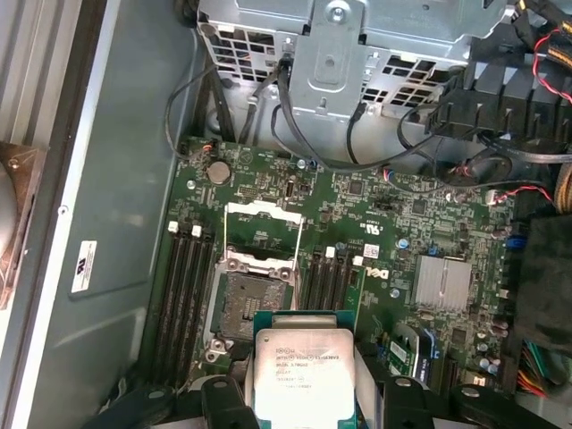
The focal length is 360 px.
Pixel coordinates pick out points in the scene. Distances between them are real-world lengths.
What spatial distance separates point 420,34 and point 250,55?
0.129 metres

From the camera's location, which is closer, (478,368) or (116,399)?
(116,399)

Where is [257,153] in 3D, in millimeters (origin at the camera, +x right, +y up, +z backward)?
(-24, 59, -322)

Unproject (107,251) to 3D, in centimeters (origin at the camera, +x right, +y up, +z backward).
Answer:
(-11.5, -2.2, -23.1)

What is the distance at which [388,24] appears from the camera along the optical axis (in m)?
0.244

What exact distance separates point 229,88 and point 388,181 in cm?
17.6

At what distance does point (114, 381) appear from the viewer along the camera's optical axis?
284 mm

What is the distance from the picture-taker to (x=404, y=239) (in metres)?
0.312

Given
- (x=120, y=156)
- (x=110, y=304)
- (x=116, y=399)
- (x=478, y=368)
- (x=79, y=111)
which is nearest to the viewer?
(x=79, y=111)

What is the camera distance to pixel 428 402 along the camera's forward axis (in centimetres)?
10.4

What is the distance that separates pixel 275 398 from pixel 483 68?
0.812 ft

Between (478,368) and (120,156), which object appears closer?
(120,156)

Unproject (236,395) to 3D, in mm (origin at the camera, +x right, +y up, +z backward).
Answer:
(-13, -49, -98)

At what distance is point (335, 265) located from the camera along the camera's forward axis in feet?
1.006

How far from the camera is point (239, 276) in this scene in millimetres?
310

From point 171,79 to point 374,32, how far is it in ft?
0.524

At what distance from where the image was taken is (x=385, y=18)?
0.244 metres

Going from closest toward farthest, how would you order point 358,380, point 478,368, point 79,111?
point 358,380
point 79,111
point 478,368

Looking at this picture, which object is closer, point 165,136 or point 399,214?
point 165,136

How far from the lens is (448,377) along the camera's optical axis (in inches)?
11.96

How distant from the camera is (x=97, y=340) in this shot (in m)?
0.242

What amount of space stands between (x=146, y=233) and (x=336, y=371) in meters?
0.200

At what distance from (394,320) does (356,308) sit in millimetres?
36
